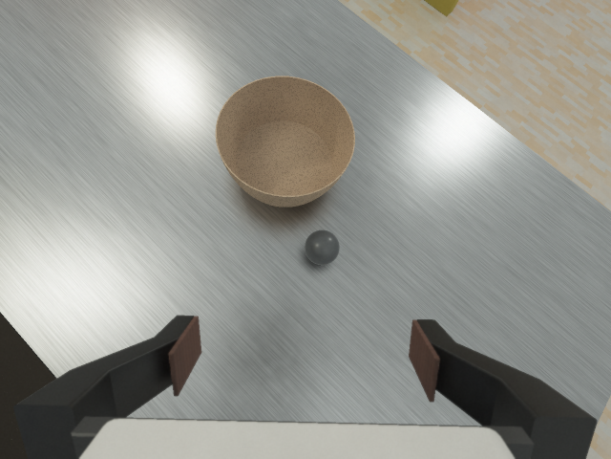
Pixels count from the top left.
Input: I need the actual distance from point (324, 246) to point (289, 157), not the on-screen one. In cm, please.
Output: 13.7 cm
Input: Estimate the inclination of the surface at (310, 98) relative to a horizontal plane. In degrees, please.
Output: 81 degrees
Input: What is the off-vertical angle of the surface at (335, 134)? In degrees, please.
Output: 15 degrees
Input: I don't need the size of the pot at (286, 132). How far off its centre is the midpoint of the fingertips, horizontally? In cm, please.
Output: 20.6 cm
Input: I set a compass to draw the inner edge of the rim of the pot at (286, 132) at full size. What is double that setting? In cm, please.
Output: 15.0 cm
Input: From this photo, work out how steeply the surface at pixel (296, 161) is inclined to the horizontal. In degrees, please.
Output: 0 degrees
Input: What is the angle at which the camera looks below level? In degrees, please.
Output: 72 degrees
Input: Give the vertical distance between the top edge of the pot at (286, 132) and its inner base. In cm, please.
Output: 6.3 cm
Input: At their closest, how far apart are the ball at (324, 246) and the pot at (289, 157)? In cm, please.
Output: 3.4 cm
